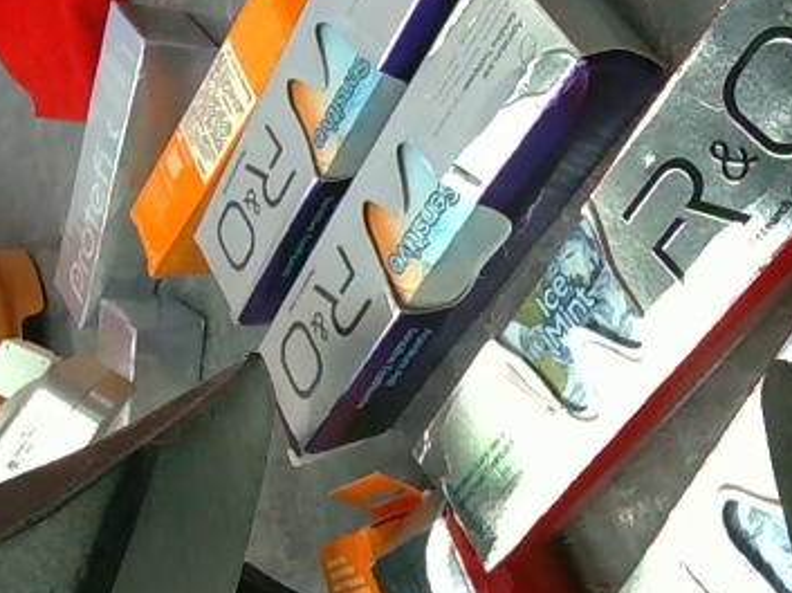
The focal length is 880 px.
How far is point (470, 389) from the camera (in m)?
0.258
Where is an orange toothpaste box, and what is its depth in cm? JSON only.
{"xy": [185, 178], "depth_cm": 38.5}
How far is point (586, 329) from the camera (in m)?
0.228
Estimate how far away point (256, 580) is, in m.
0.329
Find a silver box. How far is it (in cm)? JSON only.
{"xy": [155, 57], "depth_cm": 40.0}
